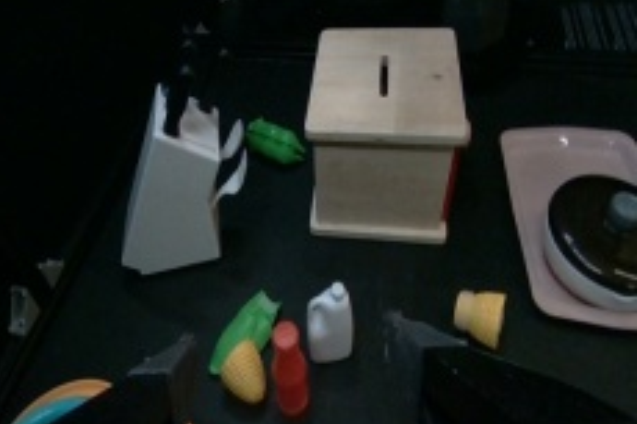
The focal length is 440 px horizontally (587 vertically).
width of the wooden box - 13.3 cm
